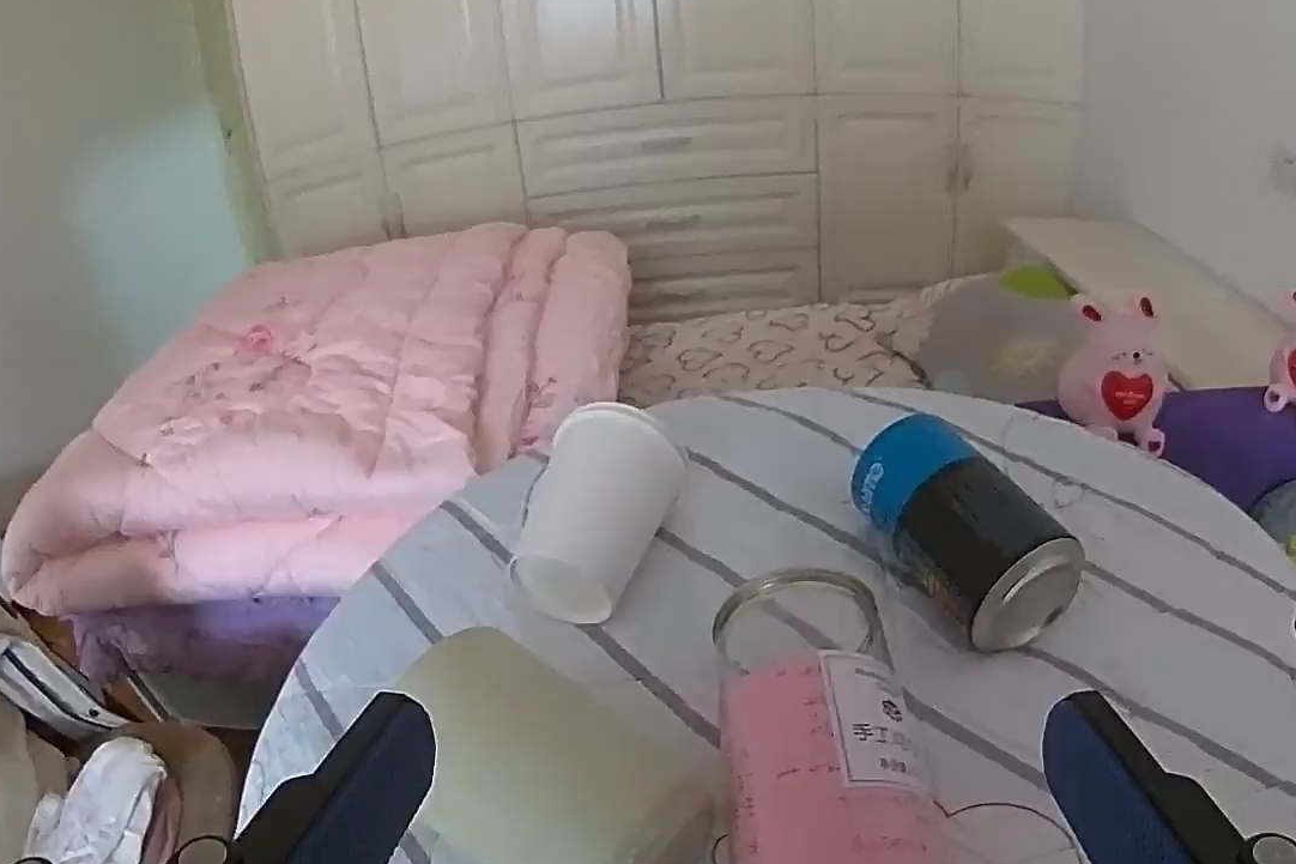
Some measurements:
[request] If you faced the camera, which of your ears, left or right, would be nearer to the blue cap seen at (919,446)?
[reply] left
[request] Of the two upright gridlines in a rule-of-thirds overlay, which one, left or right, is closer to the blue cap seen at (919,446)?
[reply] right
